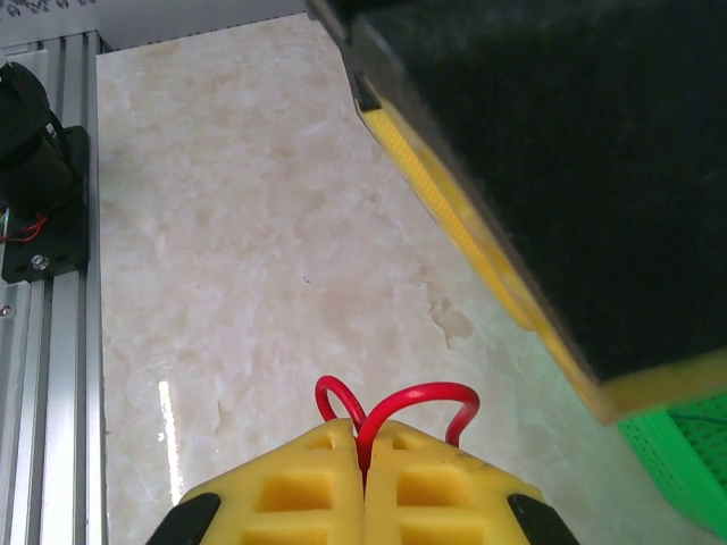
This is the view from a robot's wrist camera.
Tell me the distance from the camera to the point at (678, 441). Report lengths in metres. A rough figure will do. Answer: Roughly 0.22 m
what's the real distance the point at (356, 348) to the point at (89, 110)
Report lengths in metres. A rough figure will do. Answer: Roughly 0.44 m
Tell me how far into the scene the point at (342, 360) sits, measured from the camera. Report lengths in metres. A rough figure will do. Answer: Roughly 0.35 m
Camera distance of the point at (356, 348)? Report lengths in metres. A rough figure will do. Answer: Roughly 0.36 m
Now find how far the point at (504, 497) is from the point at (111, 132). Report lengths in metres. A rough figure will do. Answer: Roughly 0.57 m
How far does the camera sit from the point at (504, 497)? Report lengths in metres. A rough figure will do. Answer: Roughly 0.06 m
